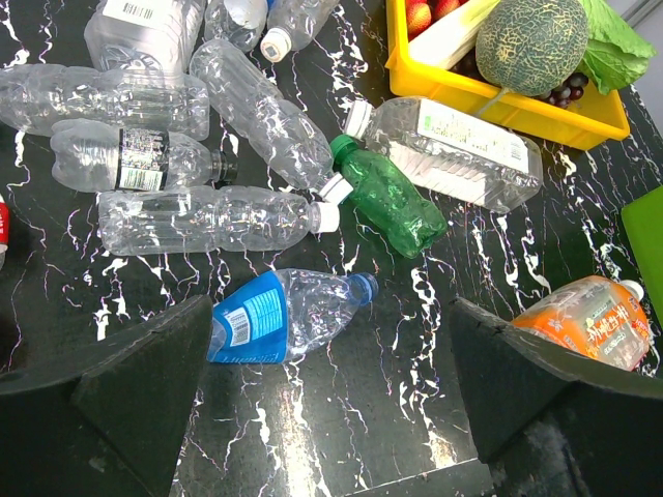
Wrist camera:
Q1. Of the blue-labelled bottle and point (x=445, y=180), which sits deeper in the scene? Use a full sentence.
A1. Out of the blue-labelled bottle and point (x=445, y=180), the one further from the camera is point (x=445, y=180).

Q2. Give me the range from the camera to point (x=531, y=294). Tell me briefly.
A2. Point (x=531, y=294) lies at roughly 49.5 cm from the camera.

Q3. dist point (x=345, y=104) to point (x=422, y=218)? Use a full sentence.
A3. The real-world distance between point (x=345, y=104) and point (x=422, y=218) is approximately 20.5 cm.

